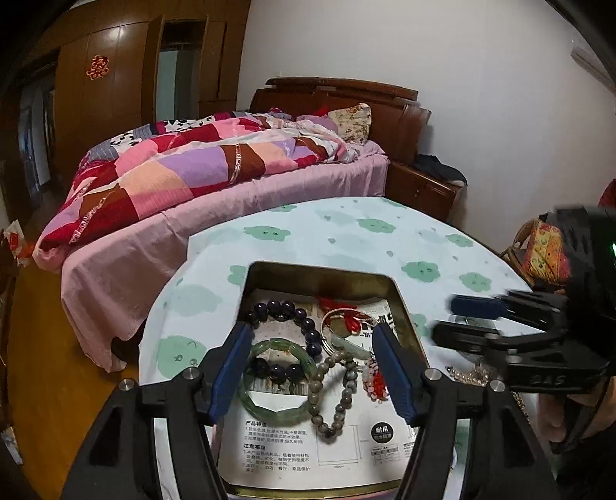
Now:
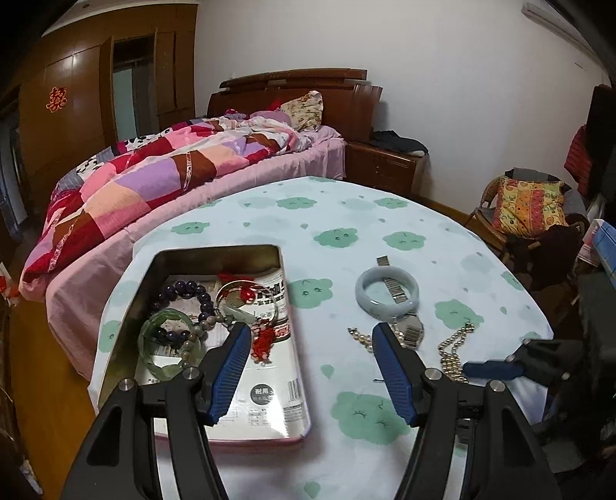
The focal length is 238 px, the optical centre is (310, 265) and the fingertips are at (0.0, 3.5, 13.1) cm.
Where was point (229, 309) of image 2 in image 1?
[338, 339]
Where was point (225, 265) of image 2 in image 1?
[322, 287]
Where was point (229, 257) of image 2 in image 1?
[331, 279]
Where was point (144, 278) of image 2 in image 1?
[242, 296]
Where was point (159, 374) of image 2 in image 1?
[264, 415]
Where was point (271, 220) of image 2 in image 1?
[356, 240]
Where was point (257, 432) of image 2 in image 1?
[380, 471]
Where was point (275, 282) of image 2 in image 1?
[379, 313]
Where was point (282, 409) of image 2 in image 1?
[403, 445]
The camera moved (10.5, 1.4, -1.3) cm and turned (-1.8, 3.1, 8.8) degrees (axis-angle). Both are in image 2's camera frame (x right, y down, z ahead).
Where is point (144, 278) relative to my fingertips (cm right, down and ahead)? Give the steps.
Same point in image 1: (242, 296)
Lens distortion: too large to triangulate
Estimated depth ~ 19.4 cm
Right of the camera ~ -16.6 cm
Down from the camera ~ 1.3 cm
Offset = (right, down, depth) - fingertips = (-16.6, 1.3, 19.4) - (0.0, 3.5, 13.1) = (-16.6, -2.2, 6.3) cm
Between the fingers? no
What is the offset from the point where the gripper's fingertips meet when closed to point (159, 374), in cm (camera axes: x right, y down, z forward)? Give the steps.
Same point in image 1: (264, 415)
Lens distortion: too large to triangulate
Estimated depth ~ 15.2 cm
Right of the camera ~ -12.5 cm
Down from the camera ~ 9.1 cm
Offset = (right, down, depth) - fingertips = (-12.5, 9.1, 15.2) - (0.0, 3.5, 13.1) = (-12.5, 5.6, 2.1) cm
Between the fingers? no
